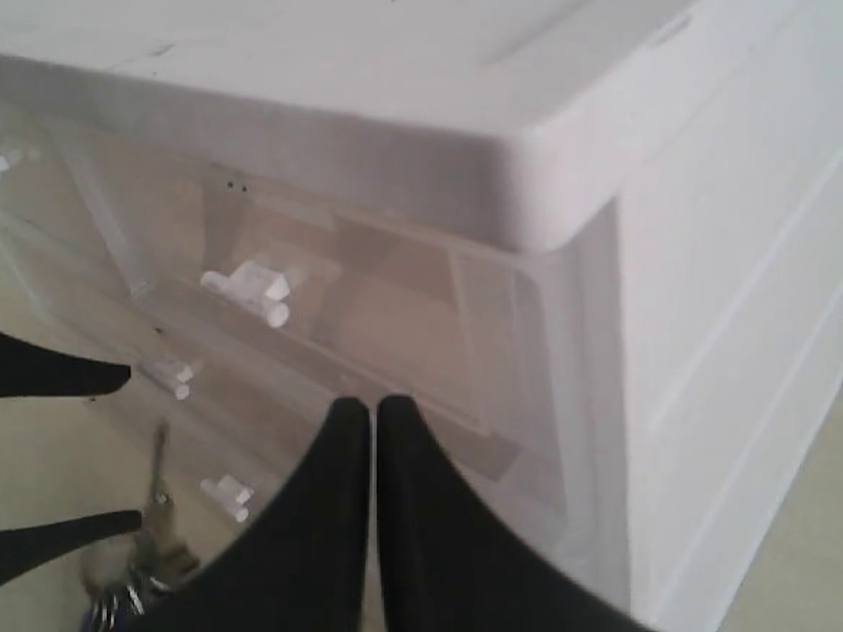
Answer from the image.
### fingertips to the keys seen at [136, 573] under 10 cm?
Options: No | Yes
No

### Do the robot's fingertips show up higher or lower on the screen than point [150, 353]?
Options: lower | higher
lower

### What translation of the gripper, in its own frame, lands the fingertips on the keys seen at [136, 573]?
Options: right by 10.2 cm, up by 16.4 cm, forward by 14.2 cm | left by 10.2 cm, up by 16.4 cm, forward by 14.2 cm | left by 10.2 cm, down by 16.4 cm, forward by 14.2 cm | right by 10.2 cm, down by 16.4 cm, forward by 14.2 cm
left by 10.2 cm, down by 16.4 cm, forward by 14.2 cm

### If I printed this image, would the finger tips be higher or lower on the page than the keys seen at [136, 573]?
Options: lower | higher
higher

